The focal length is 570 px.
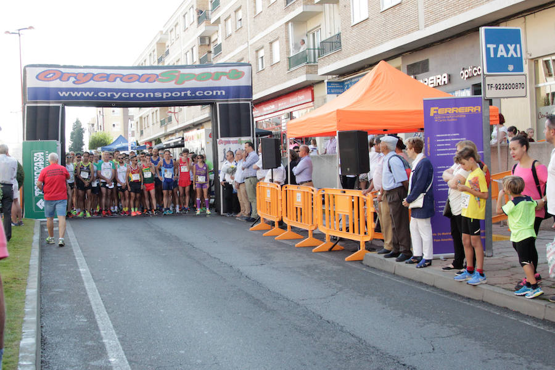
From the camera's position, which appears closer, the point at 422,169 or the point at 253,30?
the point at 422,169

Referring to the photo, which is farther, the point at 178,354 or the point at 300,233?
the point at 300,233

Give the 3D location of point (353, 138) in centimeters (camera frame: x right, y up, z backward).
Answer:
(129, 80, -980)

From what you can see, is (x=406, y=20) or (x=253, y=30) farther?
(x=253, y=30)

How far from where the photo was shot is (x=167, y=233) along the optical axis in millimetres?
13172

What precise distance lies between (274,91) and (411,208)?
23.7 m

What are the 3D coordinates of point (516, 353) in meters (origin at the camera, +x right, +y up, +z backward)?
(2.00, -1.40, -4.79)

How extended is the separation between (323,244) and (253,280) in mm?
2847

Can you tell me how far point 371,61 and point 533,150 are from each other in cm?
1152

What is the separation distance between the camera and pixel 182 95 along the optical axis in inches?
691

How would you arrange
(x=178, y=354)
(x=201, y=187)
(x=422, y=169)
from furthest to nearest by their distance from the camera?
(x=201, y=187)
(x=422, y=169)
(x=178, y=354)

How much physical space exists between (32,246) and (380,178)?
6.50 m

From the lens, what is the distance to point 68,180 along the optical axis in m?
16.8

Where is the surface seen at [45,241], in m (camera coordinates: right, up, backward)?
(-4.87, -1.19, -12.05)

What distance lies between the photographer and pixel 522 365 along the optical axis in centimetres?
448

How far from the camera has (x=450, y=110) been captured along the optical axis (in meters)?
8.56

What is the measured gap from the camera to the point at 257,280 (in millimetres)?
7875

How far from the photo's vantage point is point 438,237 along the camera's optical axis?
28.0ft

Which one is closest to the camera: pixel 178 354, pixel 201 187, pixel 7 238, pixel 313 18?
pixel 178 354

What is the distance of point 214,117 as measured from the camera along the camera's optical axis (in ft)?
59.5

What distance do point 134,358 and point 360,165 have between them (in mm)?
5994

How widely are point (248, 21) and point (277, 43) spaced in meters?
4.49

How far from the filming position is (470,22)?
15.9m
